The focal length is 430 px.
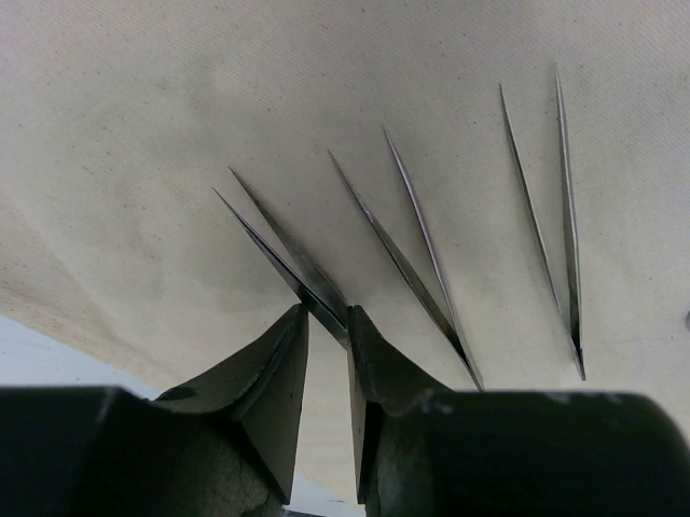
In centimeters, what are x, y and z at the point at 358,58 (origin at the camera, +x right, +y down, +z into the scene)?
(0.4, -4.7, 9.8)

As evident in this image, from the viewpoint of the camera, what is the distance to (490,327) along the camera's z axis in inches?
6.39

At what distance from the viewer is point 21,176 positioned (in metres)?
0.120

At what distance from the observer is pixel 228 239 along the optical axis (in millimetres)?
135

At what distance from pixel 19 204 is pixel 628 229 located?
0.610 ft

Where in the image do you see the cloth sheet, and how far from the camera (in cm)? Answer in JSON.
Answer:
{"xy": [161, 128], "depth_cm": 11.0}

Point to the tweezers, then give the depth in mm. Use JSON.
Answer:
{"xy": [300, 265], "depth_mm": 142}

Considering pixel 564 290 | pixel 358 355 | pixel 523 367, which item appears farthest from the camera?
pixel 523 367

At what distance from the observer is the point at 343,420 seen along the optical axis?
0.213m

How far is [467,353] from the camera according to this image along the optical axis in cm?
17.1

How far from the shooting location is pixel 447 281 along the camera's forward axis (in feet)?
0.480

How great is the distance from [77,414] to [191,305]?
5.12 inches

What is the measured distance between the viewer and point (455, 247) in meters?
0.136

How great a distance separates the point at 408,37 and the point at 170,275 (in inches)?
4.17

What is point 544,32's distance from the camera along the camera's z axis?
0.305 feet

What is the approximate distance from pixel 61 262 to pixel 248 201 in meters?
0.072

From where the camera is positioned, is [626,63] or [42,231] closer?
[626,63]

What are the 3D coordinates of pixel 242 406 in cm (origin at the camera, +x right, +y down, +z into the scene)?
(-1.5, 2.1, 6.3)

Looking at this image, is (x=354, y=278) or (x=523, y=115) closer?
(x=523, y=115)
